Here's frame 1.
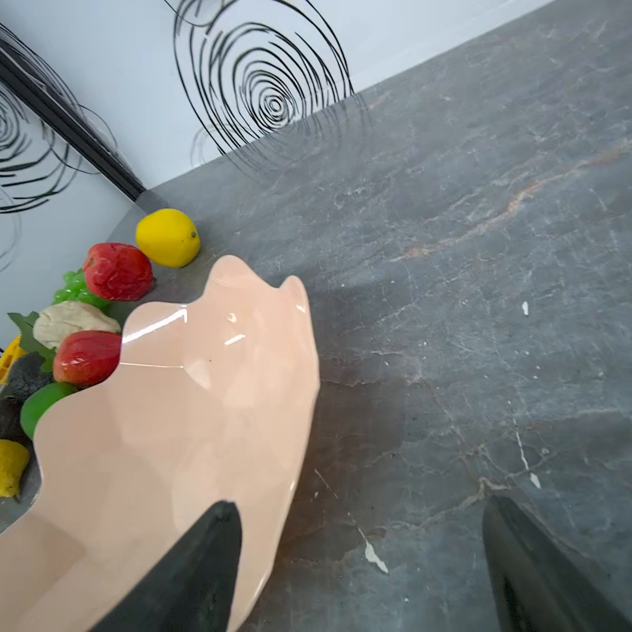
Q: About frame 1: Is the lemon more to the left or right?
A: Left.
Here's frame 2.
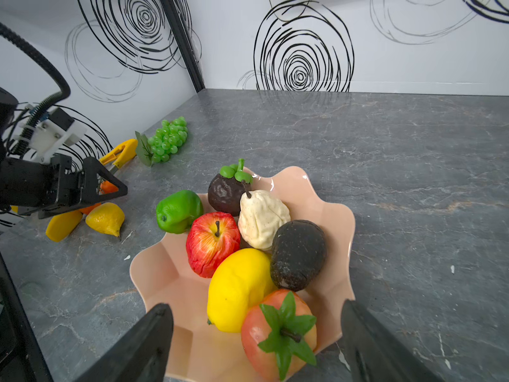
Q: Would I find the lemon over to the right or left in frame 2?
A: Left.
